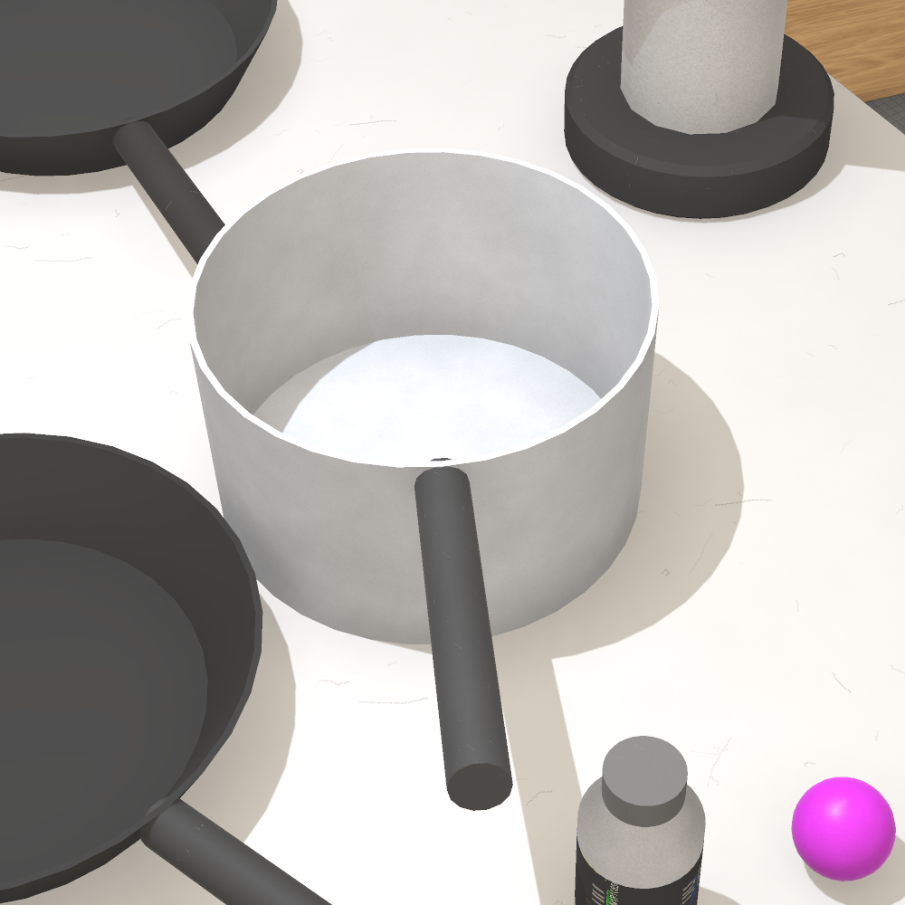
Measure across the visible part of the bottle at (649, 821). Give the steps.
True span ≈ 4.6 cm
Edges: (578, 819), (705, 823)
Span in the image = √((705 − 578)² + (823 − 819)²) = 127 px
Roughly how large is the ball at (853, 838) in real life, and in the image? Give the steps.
True span ≈ 3.9 cm
Edges: (806, 791), (881, 866)
Span in the image = √((881 − 806)² + (866 − 791)²) = 106 px
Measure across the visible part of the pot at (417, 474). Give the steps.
True span ≈ 18.9 cm
Edges: (212, 454), (639, 497)
Span in the image = √((639 − 212)² + (497 − 454)²) = 429 px
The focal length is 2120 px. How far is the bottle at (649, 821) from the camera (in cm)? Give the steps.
Distance from the camera = focal length × true span ÷ span in the image = 2120 × 4.6 ÷ 127 = 76.8 cm
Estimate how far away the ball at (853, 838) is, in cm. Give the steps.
Distance from the camera = focal length × true span ÷ span in the image = 2120 × 3.9 ÷ 106 = 78.0 cm
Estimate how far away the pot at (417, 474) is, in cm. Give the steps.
Distance from the camera = focal length × true span ÷ span in the image = 2120 × 18.9 ÷ 429 = 93.4 cm
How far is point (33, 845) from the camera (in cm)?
84.3
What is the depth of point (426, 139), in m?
1.155
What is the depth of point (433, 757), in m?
0.873
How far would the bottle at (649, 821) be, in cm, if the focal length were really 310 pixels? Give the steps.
Distance from the camera = focal length × true span ÷ span in the image = 310 × 4.6 ÷ 127 = 11.2 cm
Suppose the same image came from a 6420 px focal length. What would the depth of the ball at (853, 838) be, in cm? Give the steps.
Distance from the camera = focal length × true span ÷ span in the image = 6420 × 3.9 ÷ 106 = 236.2 cm
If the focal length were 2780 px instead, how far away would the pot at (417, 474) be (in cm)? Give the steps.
Distance from the camera = focal length × true span ÷ span in the image = 2780 × 18.9 ÷ 429 = 122.5 cm
